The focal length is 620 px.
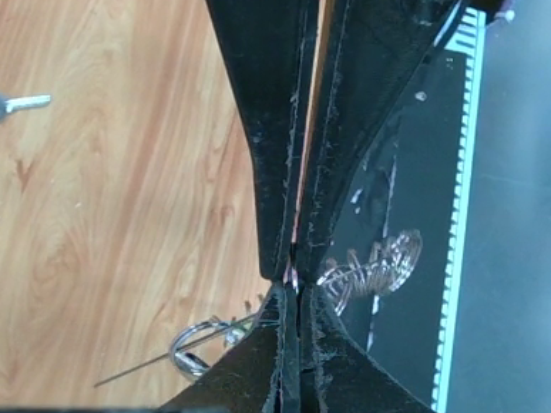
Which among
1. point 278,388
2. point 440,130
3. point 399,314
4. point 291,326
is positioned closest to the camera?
point 278,388

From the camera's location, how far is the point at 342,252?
466 millimetres

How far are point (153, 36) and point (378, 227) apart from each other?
9.04 inches

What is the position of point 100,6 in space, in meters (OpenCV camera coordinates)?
(-0.135, -0.155, 0.487)

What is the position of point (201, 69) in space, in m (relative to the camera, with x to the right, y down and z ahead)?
(-0.057, -0.107, 0.488)

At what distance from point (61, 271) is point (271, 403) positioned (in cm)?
37.8

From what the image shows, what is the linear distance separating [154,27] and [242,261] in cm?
19.7

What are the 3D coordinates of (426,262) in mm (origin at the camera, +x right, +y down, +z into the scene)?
(118, 44, 475)

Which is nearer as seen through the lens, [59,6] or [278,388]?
[278,388]

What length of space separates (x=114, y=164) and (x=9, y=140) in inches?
2.93

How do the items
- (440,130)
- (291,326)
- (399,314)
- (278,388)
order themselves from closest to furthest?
(278,388) < (291,326) < (399,314) < (440,130)

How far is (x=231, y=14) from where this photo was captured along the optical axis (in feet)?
0.32

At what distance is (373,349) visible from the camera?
0.45m

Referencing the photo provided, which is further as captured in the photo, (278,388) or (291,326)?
(291,326)

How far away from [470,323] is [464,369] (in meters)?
0.04

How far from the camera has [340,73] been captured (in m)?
0.10

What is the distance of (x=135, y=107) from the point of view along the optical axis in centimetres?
47.0

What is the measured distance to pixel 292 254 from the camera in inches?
5.56

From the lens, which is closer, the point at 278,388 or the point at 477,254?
the point at 278,388

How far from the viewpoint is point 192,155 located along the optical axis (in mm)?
468

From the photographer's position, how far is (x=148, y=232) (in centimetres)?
44.6

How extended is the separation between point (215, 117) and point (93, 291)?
15.8 centimetres

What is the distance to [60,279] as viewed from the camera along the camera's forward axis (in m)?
0.43
